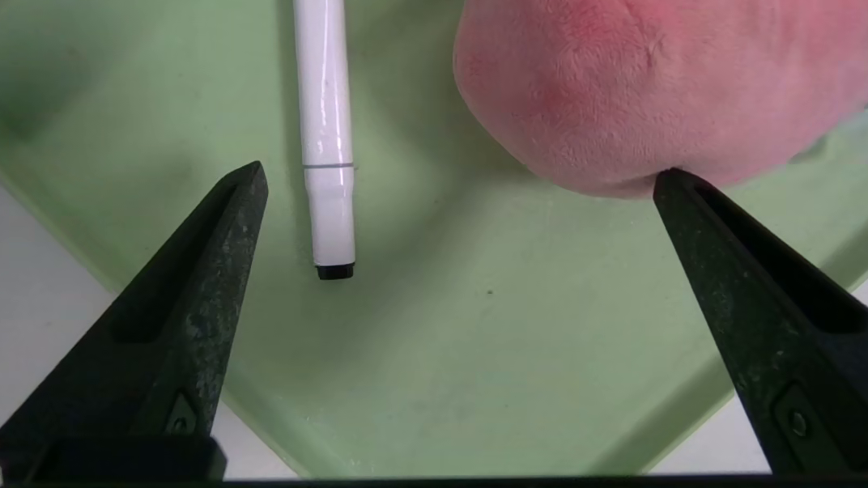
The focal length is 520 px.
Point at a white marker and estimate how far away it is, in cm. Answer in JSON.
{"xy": [331, 175], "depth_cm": 16.6}
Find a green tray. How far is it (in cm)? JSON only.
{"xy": [504, 355], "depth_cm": 19.2}
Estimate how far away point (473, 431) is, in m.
0.19
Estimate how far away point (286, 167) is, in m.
0.18
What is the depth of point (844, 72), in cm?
11.7
